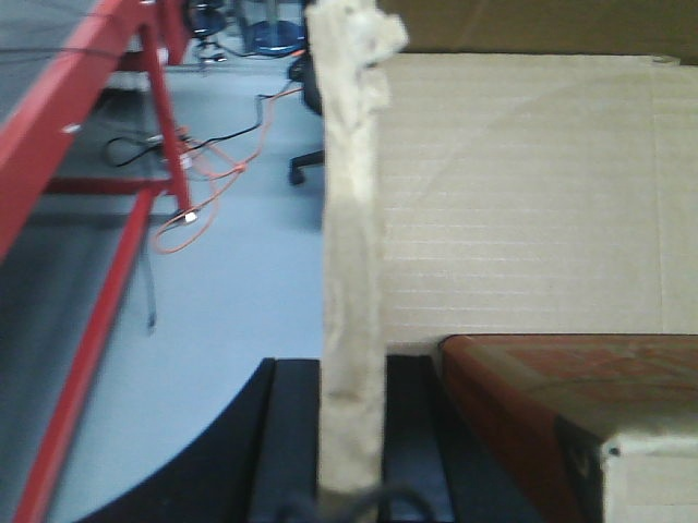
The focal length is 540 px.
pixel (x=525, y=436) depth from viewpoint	11.5 centimeters
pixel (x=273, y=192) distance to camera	153.7 centimeters
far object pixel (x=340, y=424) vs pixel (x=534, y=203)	pixel (x=534, y=203)
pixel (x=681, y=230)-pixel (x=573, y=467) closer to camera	pixel (x=573, y=467)
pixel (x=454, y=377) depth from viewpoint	23.3 centimeters
